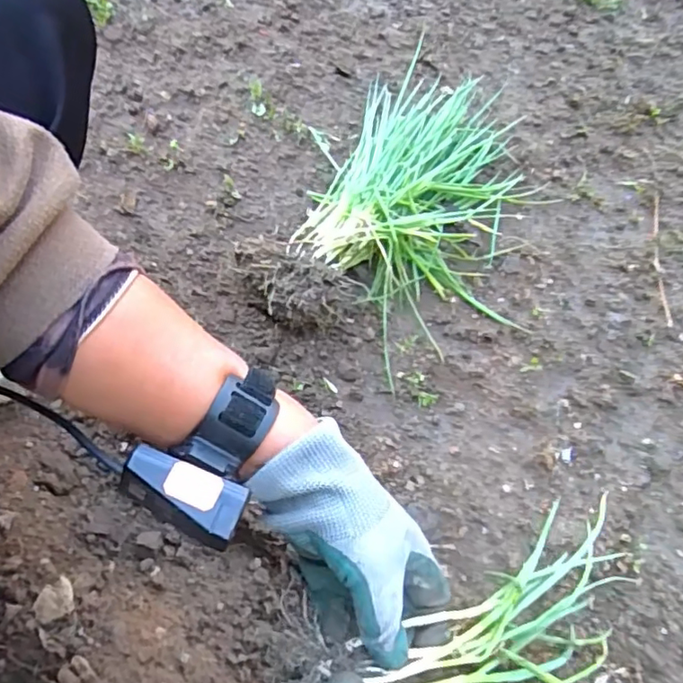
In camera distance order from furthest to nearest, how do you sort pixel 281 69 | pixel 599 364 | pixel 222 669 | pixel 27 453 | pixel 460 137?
pixel 281 69 → pixel 460 137 → pixel 599 364 → pixel 27 453 → pixel 222 669

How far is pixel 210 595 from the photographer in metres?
0.551

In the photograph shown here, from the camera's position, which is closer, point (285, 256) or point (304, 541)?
point (304, 541)

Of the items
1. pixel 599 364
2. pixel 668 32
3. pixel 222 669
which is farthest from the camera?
pixel 668 32

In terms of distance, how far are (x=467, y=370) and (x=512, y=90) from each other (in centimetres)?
44.2

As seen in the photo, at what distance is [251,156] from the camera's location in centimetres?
75.8

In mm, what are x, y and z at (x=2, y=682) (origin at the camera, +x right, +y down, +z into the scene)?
(-287, 289, 498)

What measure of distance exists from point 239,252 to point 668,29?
2.567 feet

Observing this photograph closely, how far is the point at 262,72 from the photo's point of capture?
81.5 cm

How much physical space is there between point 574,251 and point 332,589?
0.520 metres

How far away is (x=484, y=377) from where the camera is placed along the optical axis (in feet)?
2.106

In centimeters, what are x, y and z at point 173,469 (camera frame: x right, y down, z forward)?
(-9.1, 7.0, 32.1)

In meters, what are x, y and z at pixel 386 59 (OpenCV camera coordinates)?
(0.065, -0.406, 0.849)

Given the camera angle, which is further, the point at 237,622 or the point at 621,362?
the point at 621,362

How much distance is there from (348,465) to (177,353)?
0.121 meters

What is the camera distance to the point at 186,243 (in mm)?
699

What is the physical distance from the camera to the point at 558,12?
2.965 ft

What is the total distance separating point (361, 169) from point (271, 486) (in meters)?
0.456

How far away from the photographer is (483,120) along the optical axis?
766 millimetres

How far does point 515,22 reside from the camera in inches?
35.35

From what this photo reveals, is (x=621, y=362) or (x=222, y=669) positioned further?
(x=621, y=362)

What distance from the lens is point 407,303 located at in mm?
668

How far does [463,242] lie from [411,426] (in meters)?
0.226
